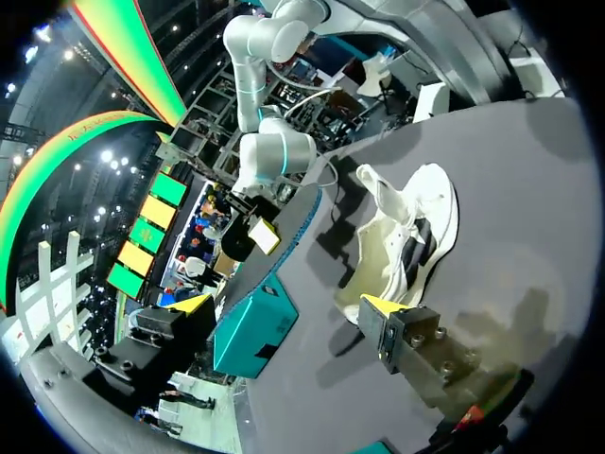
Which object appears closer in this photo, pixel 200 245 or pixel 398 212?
pixel 398 212

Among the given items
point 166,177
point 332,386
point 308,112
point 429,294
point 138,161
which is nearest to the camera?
point 429,294

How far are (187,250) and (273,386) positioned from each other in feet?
18.563

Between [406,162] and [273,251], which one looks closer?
[273,251]

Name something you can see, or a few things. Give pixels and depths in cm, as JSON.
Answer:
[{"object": "shoe", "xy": [406, 237], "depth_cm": 23.1}]

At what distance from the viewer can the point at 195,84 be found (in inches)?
165.60

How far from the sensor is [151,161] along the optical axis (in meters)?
5.114

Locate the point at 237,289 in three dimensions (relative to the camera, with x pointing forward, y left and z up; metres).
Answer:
(0.224, 0.069, -0.076)

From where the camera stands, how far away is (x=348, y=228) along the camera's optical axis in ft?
1.672

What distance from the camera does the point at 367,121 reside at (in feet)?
8.298

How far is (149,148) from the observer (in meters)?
4.809

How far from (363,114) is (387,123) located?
921 millimetres

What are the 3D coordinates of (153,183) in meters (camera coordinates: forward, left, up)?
(5.494, 4.869, 1.454)

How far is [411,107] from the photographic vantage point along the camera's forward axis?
1.308m

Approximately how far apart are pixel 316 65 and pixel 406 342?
5.452 m

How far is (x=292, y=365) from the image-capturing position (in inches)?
16.24

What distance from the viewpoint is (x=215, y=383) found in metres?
2.076

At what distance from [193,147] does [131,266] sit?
596.0cm
